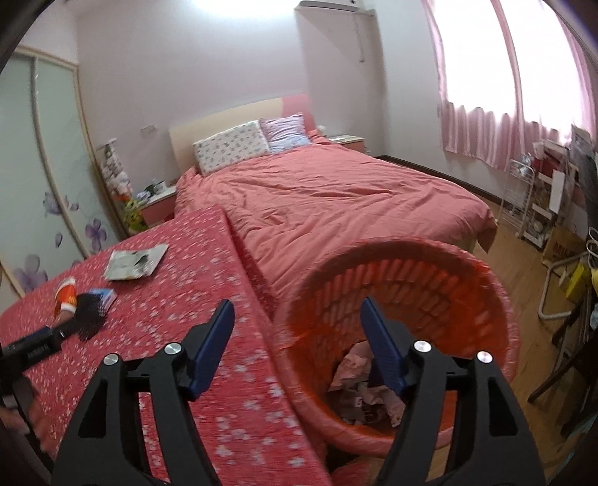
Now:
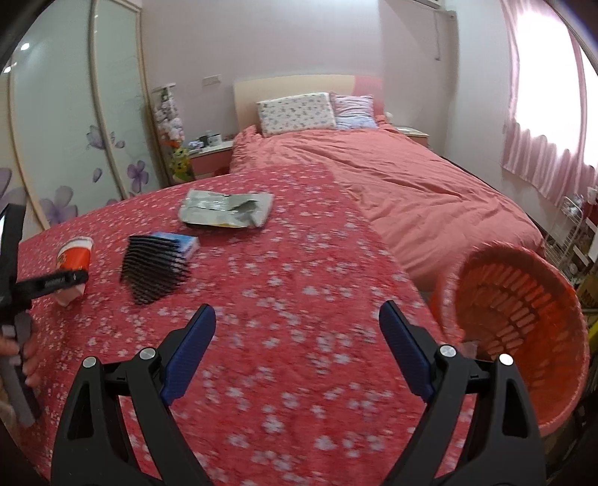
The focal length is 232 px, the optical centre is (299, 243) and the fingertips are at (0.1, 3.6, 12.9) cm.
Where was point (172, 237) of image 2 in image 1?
[99, 292]
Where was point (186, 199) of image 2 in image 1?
[110, 260]
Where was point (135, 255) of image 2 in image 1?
[79, 308]
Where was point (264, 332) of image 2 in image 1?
[142, 347]
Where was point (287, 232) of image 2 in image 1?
[170, 274]
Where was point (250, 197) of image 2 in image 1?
[146, 252]
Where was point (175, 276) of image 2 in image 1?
[102, 319]
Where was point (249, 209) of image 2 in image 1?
[144, 262]
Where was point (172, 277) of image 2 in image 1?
[100, 320]
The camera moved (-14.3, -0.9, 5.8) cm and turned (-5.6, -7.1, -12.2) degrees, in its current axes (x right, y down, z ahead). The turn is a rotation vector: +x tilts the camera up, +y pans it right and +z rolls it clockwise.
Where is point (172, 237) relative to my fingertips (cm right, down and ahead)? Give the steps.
Match in image 1: (99, 292)
Lens distortion: too large to triangulate
Estimated depth ≈ 24.4 cm
Right of the camera ≈ -15.1 cm
Down from the camera ≈ -0.6 cm
Offset = (right, down, depth) - fingertips = (-15.1, -0.6, 24.4) - (0.1, 3.6, 12.9) = (-15.2, -4.2, 11.5) cm
Between the fingers? no
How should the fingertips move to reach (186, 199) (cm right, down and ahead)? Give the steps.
Match in image 1: (110, 260)
Lens distortion: too large to triangulate
Estimated depth ≈ 30.4 cm
Right of the camera ≈ -16.5 cm
Down from the camera ≈ -6.3 cm
Offset = (right, down, depth) - fingertips = (-16.5, -6.3, 30.4) - (0.1, 3.6, 12.9) = (-16.6, -9.9, 17.5) cm
Between the fingers? no
